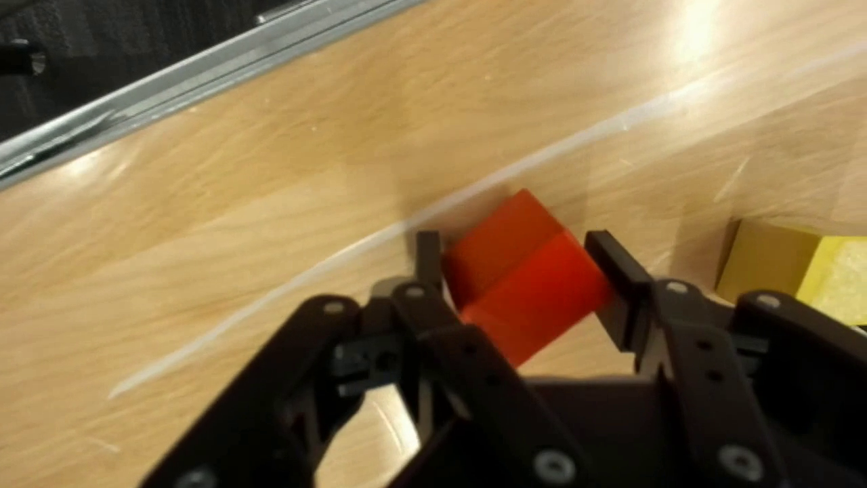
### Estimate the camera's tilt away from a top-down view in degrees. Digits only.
26

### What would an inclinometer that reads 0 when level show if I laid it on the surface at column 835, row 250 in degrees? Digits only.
3

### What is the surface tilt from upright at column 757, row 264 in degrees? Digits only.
4

